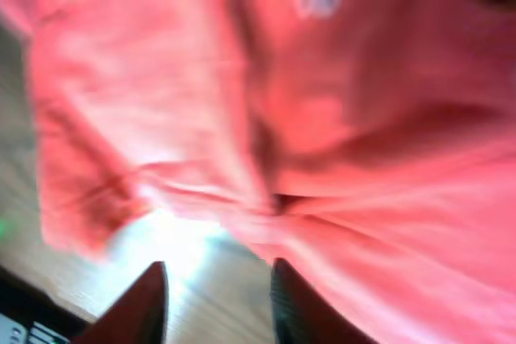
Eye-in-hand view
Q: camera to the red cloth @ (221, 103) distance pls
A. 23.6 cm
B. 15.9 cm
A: B. 15.9 cm
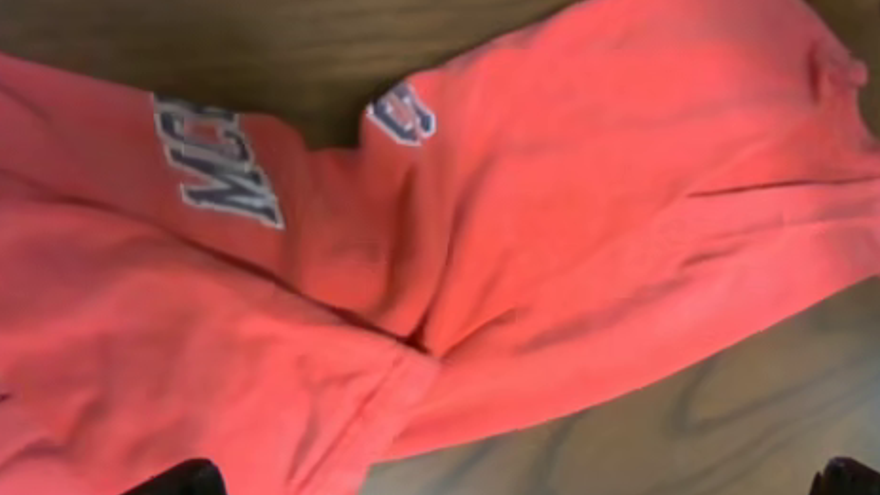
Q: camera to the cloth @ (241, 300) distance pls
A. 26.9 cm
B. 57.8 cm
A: A. 26.9 cm
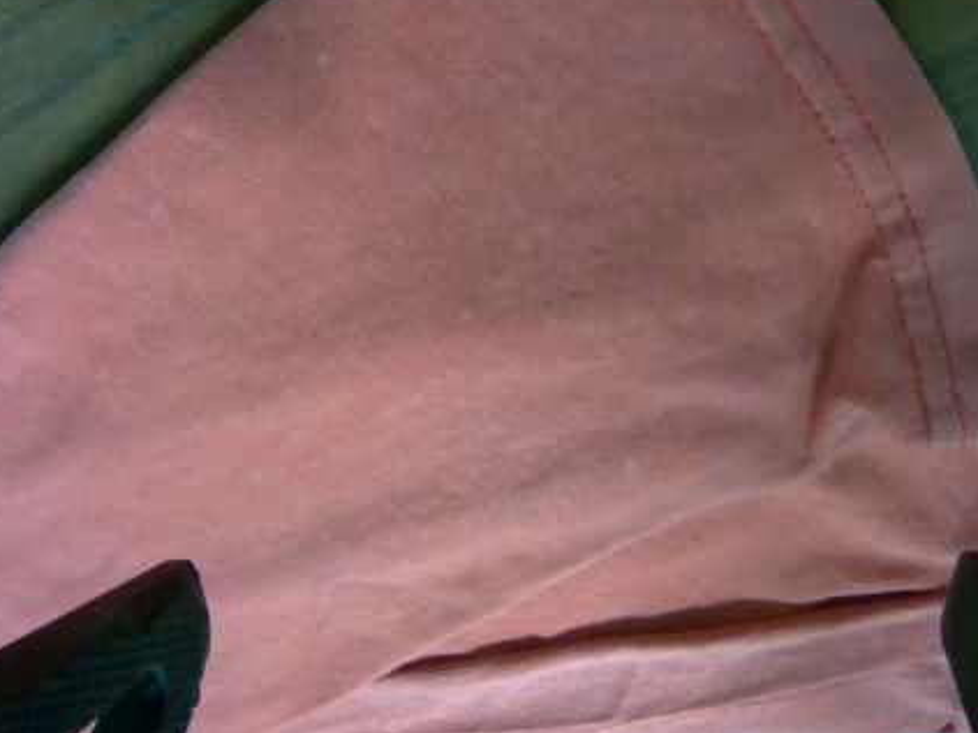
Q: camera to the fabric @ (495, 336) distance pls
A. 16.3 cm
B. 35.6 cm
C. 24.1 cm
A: A. 16.3 cm
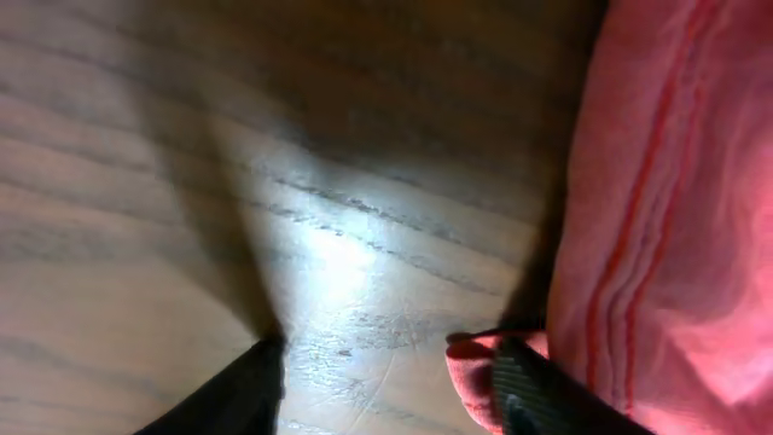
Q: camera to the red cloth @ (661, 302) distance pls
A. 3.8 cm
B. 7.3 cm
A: B. 7.3 cm
